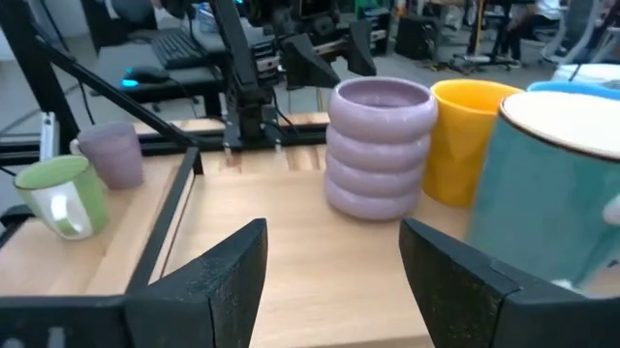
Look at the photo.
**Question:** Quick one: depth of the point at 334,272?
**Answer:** 23.7 cm

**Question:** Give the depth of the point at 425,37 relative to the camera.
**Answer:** 430.9 cm

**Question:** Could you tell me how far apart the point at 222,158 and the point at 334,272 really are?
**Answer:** 47.4 cm

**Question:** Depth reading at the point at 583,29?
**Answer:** 249.1 cm

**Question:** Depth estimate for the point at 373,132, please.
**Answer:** 23.1 cm

